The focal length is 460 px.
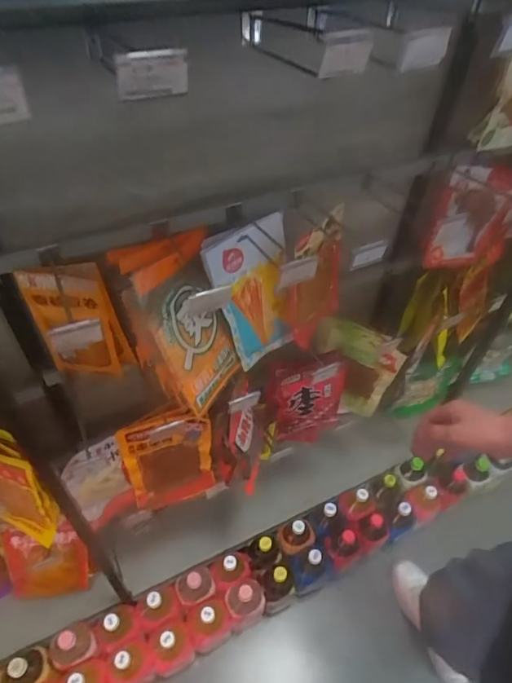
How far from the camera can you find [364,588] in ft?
4.09

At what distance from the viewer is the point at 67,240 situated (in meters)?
0.72

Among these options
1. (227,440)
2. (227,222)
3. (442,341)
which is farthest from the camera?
(442,341)

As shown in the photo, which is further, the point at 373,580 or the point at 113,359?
the point at 373,580

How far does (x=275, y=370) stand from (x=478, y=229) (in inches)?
23.05

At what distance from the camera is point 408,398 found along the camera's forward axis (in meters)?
1.38

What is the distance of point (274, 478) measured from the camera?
1.25 m

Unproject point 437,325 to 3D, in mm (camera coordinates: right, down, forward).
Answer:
(417, -37, 1055)

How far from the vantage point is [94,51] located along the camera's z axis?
20.65 inches

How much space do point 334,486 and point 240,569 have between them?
347 mm

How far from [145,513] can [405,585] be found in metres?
0.70

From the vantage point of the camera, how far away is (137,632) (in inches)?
40.41

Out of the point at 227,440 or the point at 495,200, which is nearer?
the point at 227,440

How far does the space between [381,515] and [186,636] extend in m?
0.56

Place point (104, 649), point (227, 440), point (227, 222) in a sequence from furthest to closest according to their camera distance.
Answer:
point (104, 649) > point (227, 440) > point (227, 222)

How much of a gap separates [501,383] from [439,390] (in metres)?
0.41

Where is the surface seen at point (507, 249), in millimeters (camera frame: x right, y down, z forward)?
(647, -236, 1180)

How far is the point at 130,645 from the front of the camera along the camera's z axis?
1.01 m

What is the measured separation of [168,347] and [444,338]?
760 mm

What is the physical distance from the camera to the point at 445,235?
101.9 centimetres

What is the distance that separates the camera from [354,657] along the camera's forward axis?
1.16m

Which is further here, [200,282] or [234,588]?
[234,588]

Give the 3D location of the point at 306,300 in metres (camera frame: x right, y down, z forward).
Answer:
(0.098, -0.080, 0.894)
